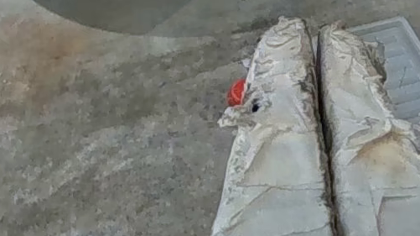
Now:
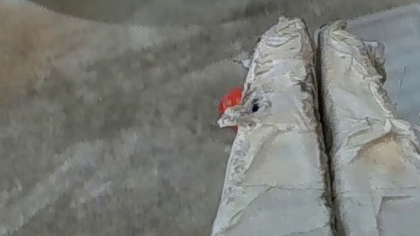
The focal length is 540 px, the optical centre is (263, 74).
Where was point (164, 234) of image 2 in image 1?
[177, 200]
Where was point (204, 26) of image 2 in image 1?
[216, 37]
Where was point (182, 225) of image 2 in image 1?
[193, 193]
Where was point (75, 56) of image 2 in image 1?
[103, 61]
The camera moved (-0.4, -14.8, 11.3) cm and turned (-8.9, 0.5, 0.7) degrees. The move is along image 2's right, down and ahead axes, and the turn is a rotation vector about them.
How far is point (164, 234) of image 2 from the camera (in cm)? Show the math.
Same point in image 1: (177, 200)
Lens distortion: small
With the camera's turn undone = (177, 200) rotated by (8.9, -0.5, -0.7) degrees = (175, 115)
Disparity in y = 115 - 234 = -119 px
Pixels from centre = 115 - 74 = 41 px
Depth = (focal length * move down - pixels from centre * move ahead) / disparity = (540 * (-14.8) - 41 * 11.3) / (-119) = (-7992 - 463.3) / (-119) = -8455.3 / (-119) = 71.1 cm
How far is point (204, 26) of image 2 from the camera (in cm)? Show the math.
Same point in image 1: (216, 37)
Lens distortion: small
With the camera's turn undone = (216, 37) rotated by (8.9, -0.5, -0.7) degrees = (209, -48)
Disparity in y = -48 - 26 = -74 px
Pixels from centre = -48 - 74 = -122 px
Depth = (focal length * move down - pixels from centre * move ahead) / disparity = (540 * (-14.8) - (-122) * 11.3) / (-74) = (-7992 - (-1378.6)) / (-74) = -6613.4 / (-74) = 89.4 cm
